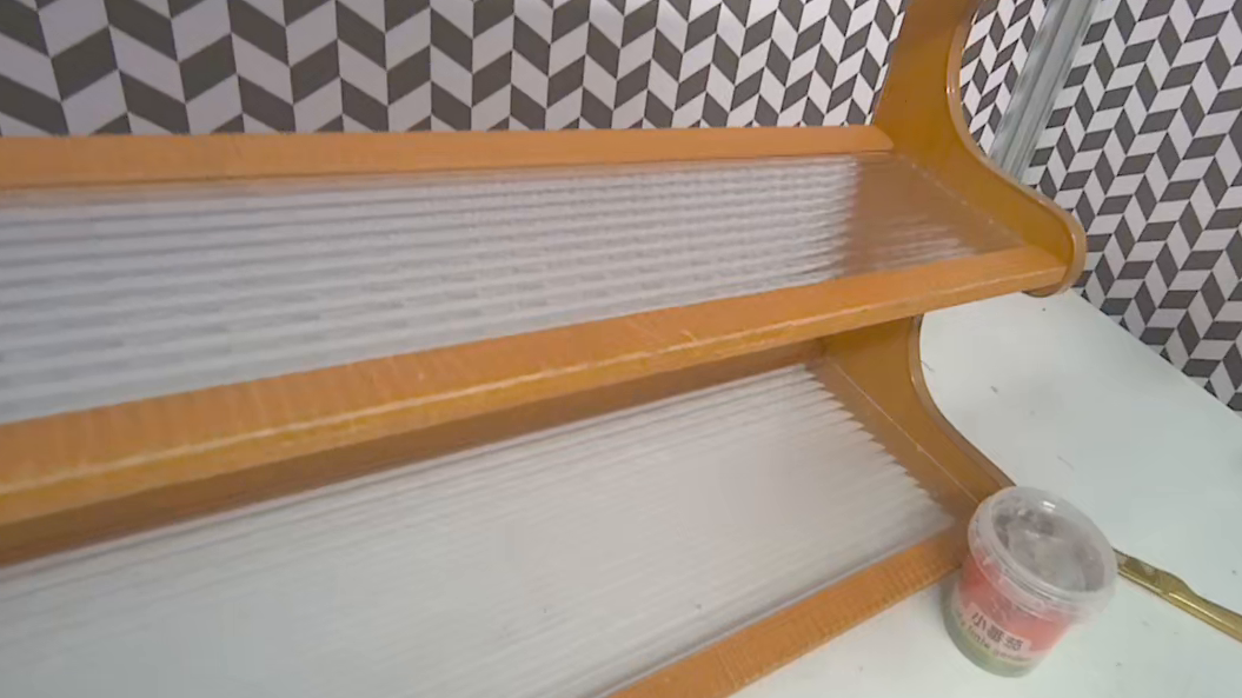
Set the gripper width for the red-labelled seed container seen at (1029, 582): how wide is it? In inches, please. 3.4 in
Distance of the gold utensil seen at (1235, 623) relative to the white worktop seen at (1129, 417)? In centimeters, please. 18.7 cm
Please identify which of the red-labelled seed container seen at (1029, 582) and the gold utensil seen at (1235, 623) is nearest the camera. The red-labelled seed container
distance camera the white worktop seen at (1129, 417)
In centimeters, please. 61.0 cm
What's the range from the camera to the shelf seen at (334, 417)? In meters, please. 0.196 m
